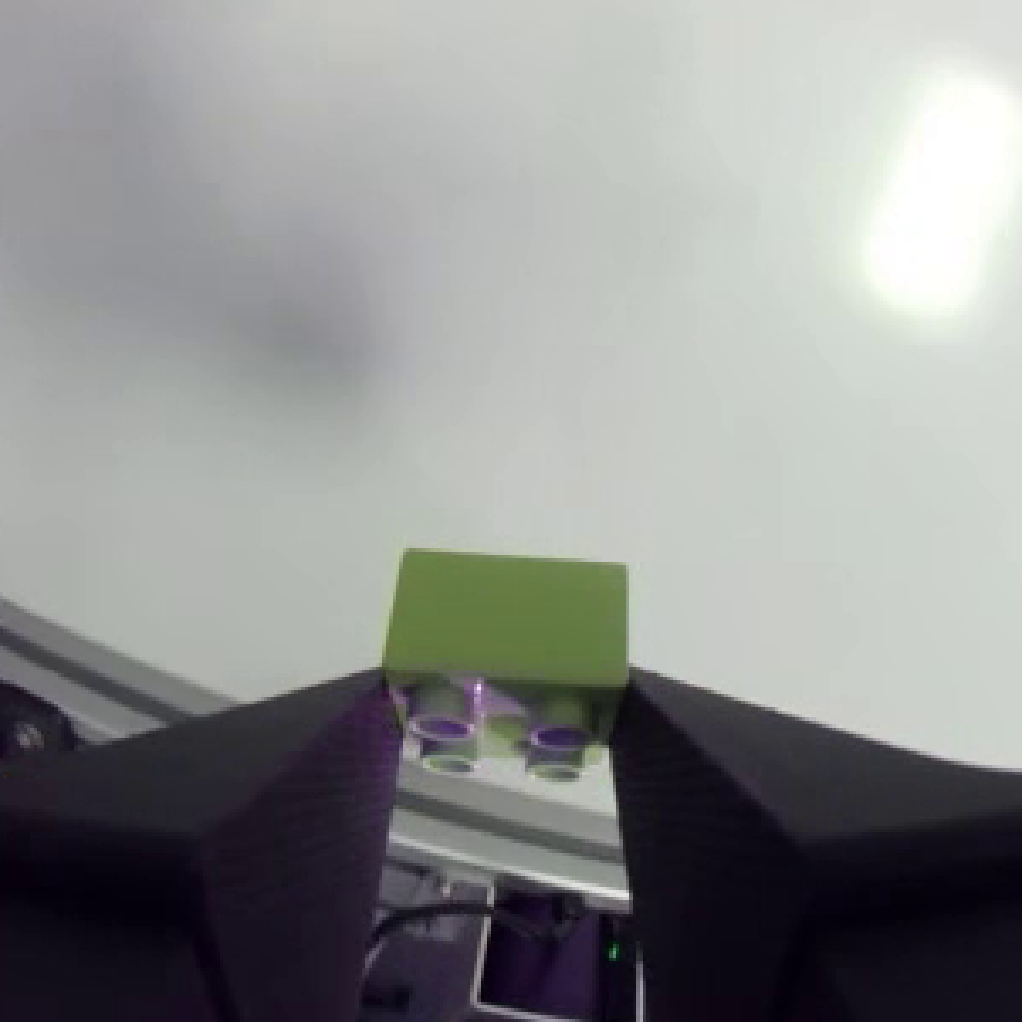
Measured across, the lime-green duplo brick comes to 0.032 m.
The lime-green duplo brick is at a depth of 0.102 m.
